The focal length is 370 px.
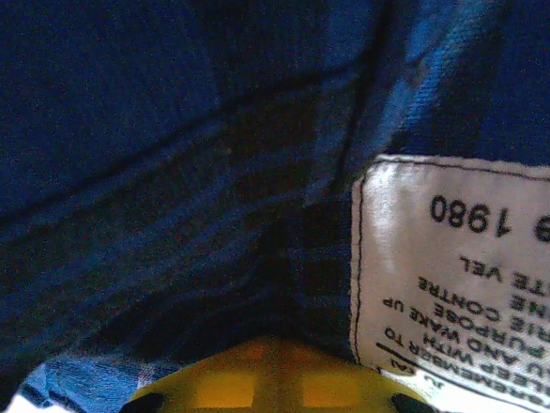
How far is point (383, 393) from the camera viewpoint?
2.48 inches

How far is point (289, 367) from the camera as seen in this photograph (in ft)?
0.24

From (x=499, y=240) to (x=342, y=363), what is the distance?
39mm

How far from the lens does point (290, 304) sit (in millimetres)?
82

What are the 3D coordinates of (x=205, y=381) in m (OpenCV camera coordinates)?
(-0.013, 0.033, 0.069)

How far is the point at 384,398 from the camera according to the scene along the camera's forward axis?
6.2 centimetres

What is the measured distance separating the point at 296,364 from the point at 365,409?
1.9 centimetres

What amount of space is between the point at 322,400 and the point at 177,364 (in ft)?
0.13

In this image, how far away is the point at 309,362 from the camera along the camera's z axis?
7.5cm

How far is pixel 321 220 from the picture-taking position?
69 mm

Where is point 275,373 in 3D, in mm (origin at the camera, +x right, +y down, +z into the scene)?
(0, 32, 70)

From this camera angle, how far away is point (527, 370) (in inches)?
2.22

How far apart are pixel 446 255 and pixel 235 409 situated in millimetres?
42

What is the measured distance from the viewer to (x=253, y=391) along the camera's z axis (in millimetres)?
66
